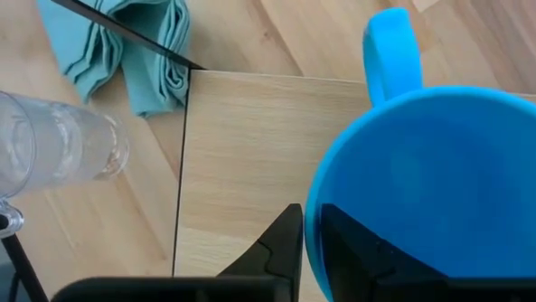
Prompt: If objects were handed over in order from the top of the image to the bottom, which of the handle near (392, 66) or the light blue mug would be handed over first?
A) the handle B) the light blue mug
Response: A)

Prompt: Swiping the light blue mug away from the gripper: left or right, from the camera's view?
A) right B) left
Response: A)

